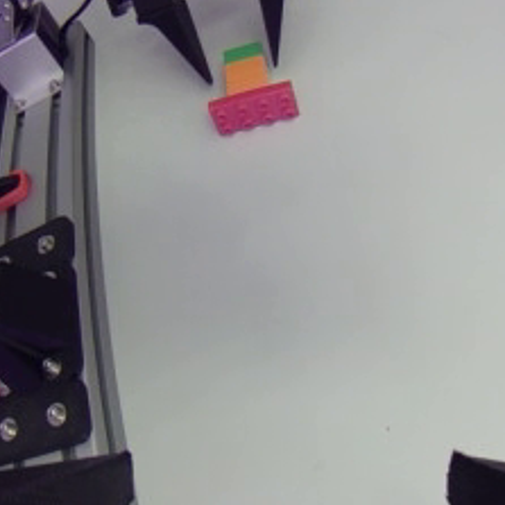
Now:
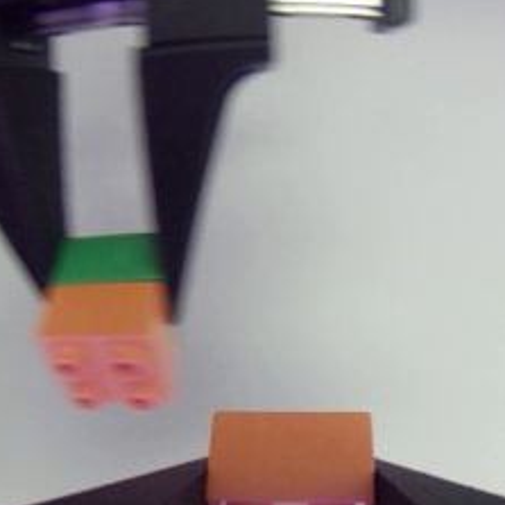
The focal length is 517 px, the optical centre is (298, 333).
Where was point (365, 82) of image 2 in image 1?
[419, 6]
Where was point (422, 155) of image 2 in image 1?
[473, 63]
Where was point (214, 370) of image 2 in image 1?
[331, 237]
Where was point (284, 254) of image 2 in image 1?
[373, 148]
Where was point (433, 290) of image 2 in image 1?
[492, 167]
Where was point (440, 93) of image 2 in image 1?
[483, 10]
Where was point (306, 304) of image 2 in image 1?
[396, 183]
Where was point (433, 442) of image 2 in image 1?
[501, 277]
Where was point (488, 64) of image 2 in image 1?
out of view
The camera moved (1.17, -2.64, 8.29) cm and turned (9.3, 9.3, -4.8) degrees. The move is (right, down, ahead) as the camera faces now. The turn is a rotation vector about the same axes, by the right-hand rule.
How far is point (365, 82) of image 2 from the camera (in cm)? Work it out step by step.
Same point in image 1: (419, 6)
Lens distortion: too large to triangulate
Depth ~ 36.4 cm
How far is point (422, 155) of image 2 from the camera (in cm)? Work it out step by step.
Same point in image 1: (473, 63)
Lens distortion: too large to triangulate
Depth ~ 32.2 cm
